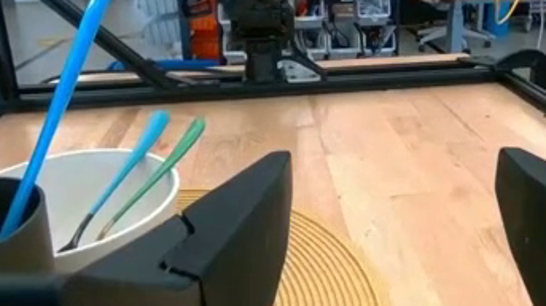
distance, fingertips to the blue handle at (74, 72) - 191 mm
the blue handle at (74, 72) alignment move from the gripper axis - 137 mm left / 25 mm down
